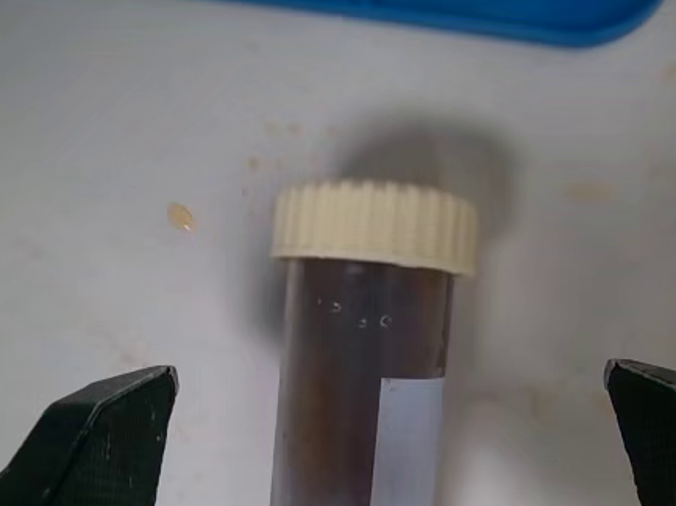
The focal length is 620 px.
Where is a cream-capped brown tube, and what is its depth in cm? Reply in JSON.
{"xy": [375, 252], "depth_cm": 9.9}
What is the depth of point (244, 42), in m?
0.134
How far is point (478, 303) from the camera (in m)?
0.124
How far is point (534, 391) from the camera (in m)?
0.122
